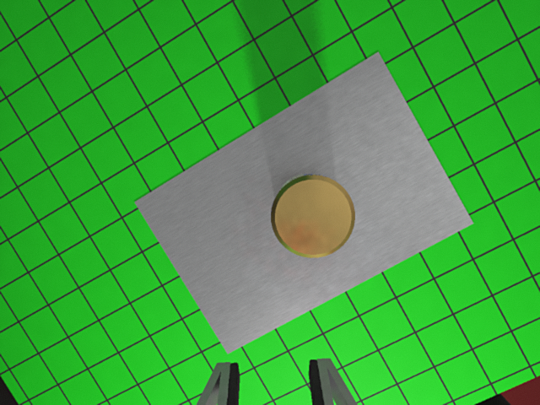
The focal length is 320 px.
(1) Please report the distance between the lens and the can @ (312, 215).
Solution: ~278 mm.
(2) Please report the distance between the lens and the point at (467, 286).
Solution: ~385 mm.
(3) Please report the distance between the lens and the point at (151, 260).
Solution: ~410 mm.
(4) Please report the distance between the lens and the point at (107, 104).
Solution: ~394 mm.
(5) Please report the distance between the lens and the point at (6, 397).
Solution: ~461 mm.
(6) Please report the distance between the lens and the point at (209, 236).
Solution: ~400 mm.
